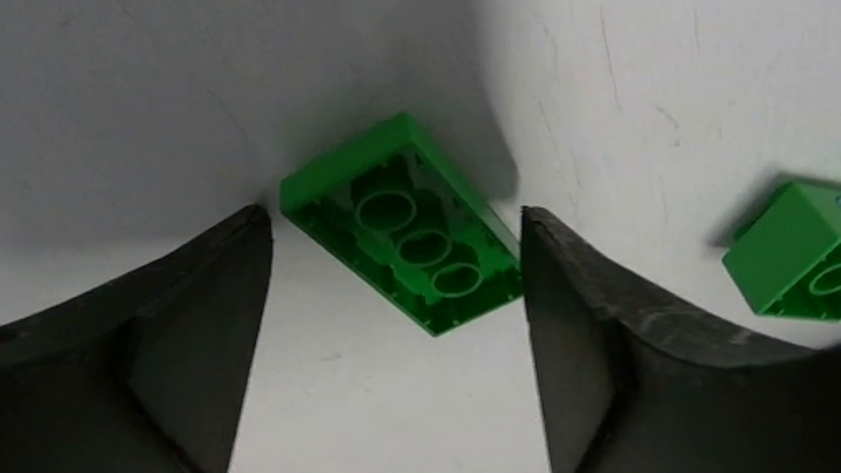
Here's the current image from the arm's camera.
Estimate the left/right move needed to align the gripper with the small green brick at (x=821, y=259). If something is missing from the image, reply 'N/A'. Close to 0.104 m right.
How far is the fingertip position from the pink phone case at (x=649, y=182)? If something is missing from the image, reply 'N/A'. N/A
